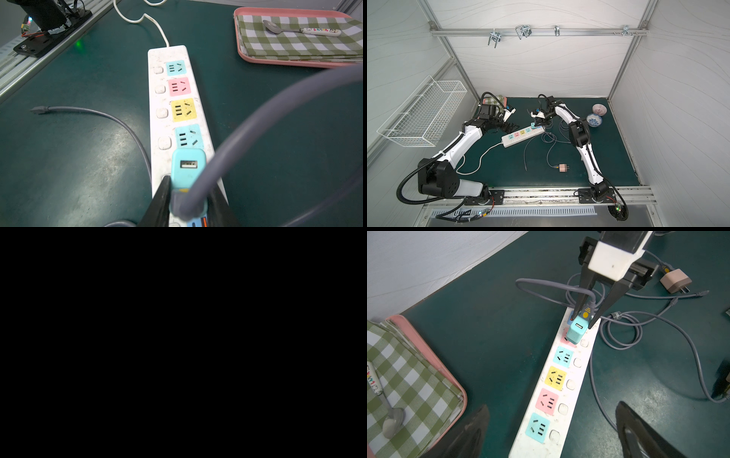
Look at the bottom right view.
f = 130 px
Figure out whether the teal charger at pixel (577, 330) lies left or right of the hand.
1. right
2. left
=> 1
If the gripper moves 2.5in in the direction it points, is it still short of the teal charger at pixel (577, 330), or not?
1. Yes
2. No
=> 1
